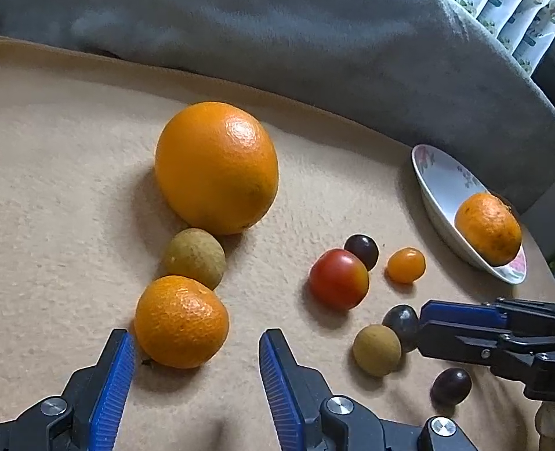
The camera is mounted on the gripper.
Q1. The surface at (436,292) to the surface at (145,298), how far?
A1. ~216 mm.

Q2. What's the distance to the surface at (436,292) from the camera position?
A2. ~252 mm.

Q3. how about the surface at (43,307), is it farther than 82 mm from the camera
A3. Yes.

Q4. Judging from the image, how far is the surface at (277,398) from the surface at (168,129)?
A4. ~137 mm.

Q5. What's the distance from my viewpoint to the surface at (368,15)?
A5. ~260 mm.

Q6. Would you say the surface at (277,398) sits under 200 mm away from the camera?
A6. Yes.

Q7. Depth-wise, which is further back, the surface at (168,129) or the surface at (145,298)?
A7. The surface at (168,129).

